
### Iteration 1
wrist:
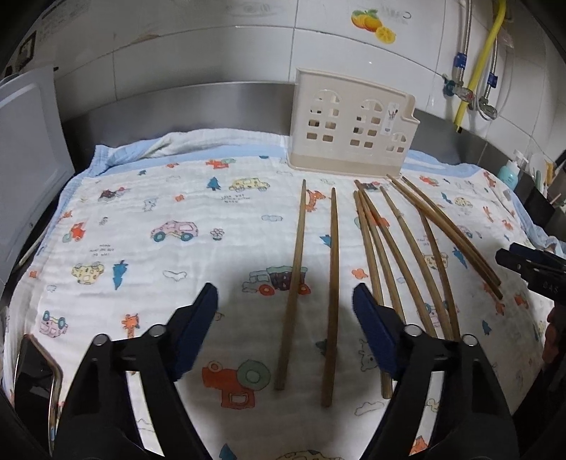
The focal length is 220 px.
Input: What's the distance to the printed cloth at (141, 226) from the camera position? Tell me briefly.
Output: Close to 201 mm.

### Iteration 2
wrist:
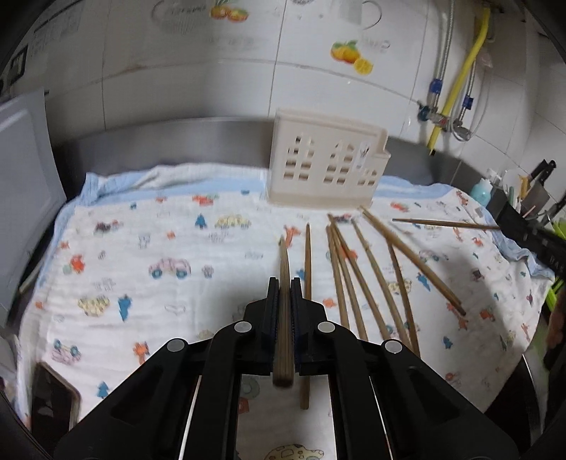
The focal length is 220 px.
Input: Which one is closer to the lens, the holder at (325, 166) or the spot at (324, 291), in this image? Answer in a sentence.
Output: It looks like the spot at (324, 291) is nearer.
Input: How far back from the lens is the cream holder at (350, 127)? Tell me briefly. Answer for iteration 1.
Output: 262 mm, roughly.

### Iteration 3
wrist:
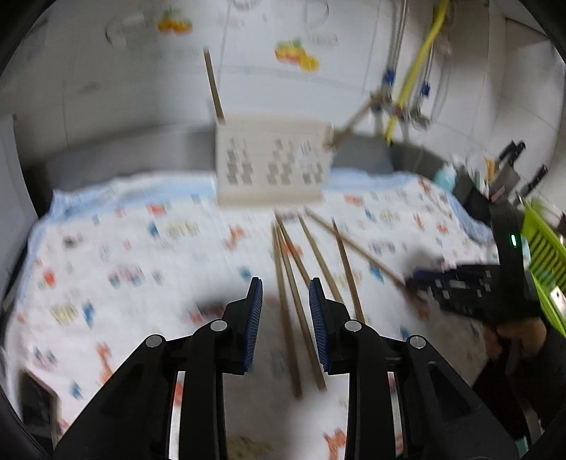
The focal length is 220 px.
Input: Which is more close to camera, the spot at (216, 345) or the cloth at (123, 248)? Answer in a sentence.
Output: The spot at (216, 345) sits closer.
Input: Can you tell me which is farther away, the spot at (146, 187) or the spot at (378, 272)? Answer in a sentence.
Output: The spot at (146, 187) sits farther back.
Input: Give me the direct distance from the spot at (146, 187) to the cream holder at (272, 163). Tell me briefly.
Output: Around 236 mm, point to point.

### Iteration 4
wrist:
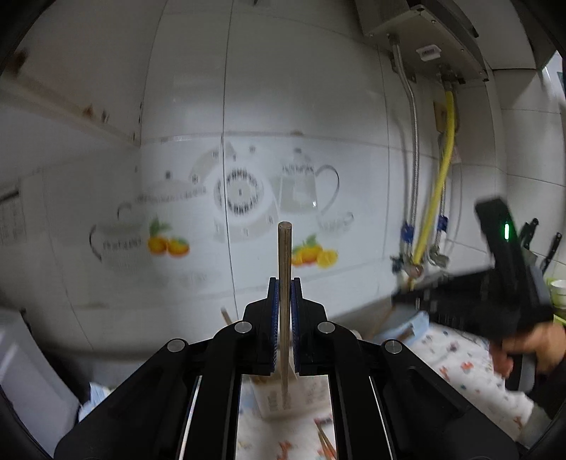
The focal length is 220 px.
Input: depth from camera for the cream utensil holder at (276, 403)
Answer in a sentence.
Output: That's 267 mm.
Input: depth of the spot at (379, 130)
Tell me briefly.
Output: Somewhere near 384 mm.
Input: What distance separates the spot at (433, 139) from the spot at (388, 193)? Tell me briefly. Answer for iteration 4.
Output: 251 mm
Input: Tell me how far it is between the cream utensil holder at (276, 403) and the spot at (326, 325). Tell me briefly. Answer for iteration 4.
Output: roughly 308 mm
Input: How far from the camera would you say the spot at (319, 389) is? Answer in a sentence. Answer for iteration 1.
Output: The depth is 114 mm.
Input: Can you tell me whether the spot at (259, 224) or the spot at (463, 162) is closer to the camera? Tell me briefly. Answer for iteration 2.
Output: The spot at (259, 224), by the look of it.
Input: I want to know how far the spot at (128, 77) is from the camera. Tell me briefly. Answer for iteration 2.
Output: Depth: 238 mm.
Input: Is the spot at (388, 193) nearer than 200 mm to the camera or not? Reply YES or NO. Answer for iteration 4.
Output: NO.
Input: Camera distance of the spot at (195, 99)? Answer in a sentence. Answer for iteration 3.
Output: The depth is 325 mm.
